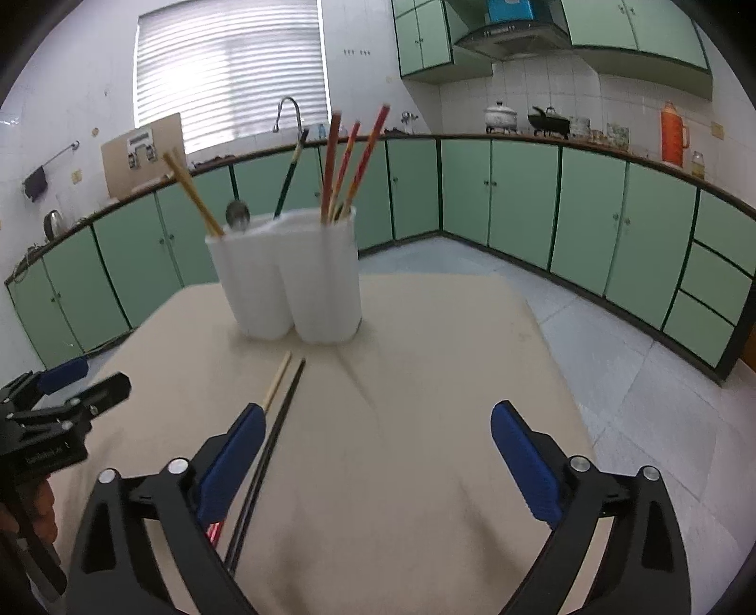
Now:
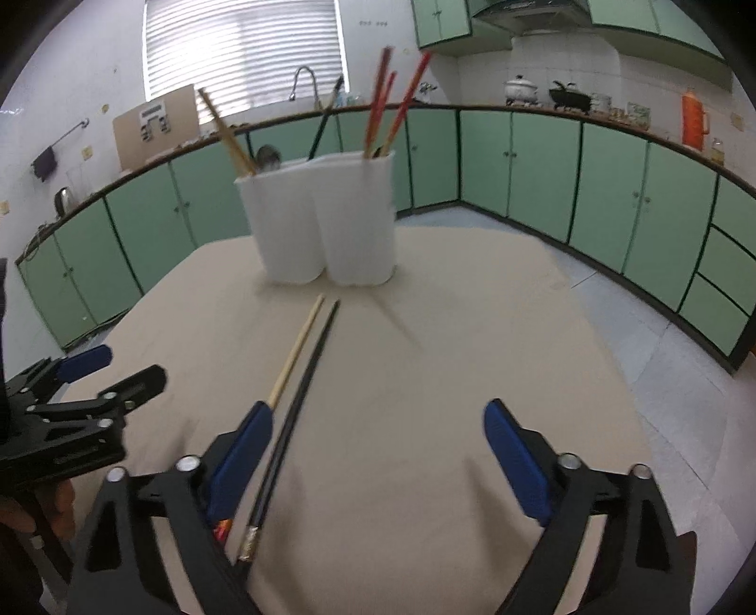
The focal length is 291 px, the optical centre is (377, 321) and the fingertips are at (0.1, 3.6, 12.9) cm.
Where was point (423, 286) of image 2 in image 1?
[387, 343]
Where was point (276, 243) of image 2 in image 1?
[246, 302]
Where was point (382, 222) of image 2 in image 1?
[344, 283]
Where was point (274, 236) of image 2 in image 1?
[244, 295]
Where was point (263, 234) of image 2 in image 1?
[233, 293]
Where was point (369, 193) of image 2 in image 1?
[329, 257]
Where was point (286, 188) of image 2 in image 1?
[252, 251]
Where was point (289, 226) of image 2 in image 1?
[257, 287]
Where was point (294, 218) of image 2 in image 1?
[261, 279]
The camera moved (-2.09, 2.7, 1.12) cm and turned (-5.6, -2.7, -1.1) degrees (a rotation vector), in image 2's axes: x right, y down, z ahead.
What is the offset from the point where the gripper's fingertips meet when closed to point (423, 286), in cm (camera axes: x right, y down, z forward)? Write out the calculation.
Same point in image 1: (387, 343)
Lens distortion: small
With the camera's turn undone = (387, 343) rotated by (5.6, 2.7, 1.1) degrees = (401, 315)
Parallax in y = 315 - 286 = 29 px
Pixels from centre = 315 - 321 = -6 px
Depth = (focal length · move down - pixels from centre · move ahead) / parallax = (291 · 2.7 - (-6) · 1.12) / 29 = (785.7 - (-6.72)) / 29 = 792.42 / 29 = 27.3 cm
Right of the camera = (x - centre x) · depth / focal length = (423 - 377) · 27.3 / 291 = 4.3 cm
Down from the camera = (y - centre y) · depth / focal length = (286 - 321) · 27.3 / 291 = -3.3 cm
Offset = (right, down, depth) - fingertips = (4.3, -3.3, 27.3) - (0.1, 3.6, 12.9) = (4.2, -6.9, 14.4) cm
Would the fingertips close on that exact spot? no
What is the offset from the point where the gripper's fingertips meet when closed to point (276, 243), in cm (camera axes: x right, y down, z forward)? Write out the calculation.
Same point in image 1: (246, 302)
Lens distortion: too large to triangulate
Estimated depth ≈ 26.8 cm
Right of the camera ≈ -10.0 cm
Down from the camera ≈ -7.7 cm
Offset = (right, down, depth) - fingertips = (-10.0, -7.7, 26.8) - (0.1, 3.6, 12.9) = (-10.1, -11.3, 13.9) cm
Would the fingertips close on that exact spot? no
